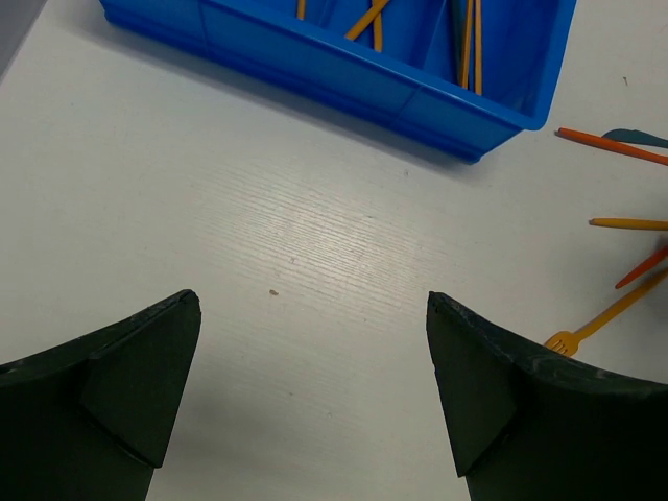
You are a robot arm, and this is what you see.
Question: how far is it the surface at (545, 138) to the surface at (166, 216)
Give it in m. Return JSON.
Answer: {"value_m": 0.346}

Question: Q: distance between the surface at (18, 245) and the surface at (166, 95), in m? Return JSON.
Answer: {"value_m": 0.159}

Question: How much distance lies between the surface at (660, 327) and the surface at (355, 189), point to point, in m? Return JSON.
Answer: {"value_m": 0.314}

Question: Along the viewing direction, how far away is the surface at (166, 216), in m? Return JSON.
Answer: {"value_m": 0.317}

Question: Estimate how far from the lens the surface at (18, 245) is. Give it in m. Return JSON.
Answer: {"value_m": 0.297}

Question: Estimate depth: the surface at (148, 302). Give it in m. Return JSON.
Answer: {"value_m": 0.307}

